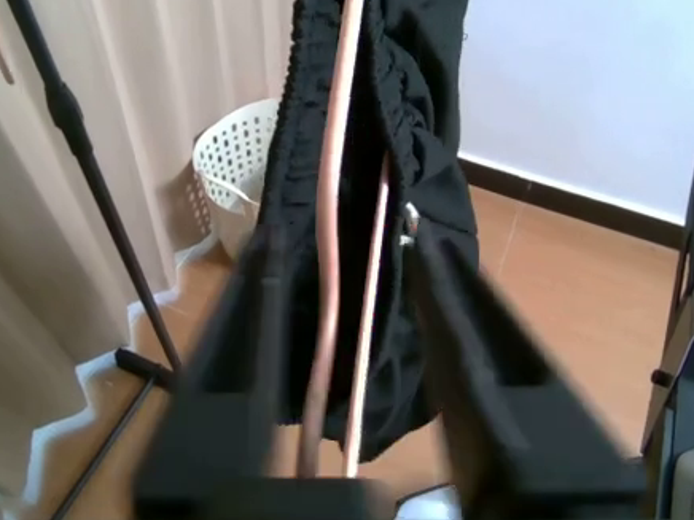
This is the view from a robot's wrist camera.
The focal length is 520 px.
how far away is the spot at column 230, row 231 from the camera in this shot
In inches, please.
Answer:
52.4
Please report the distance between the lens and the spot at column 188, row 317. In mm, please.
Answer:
1335
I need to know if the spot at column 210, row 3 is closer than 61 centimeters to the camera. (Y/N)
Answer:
N.
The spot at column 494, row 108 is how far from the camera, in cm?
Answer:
152.4
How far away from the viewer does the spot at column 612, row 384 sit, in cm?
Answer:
129.1
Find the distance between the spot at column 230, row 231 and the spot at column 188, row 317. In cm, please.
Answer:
25.0
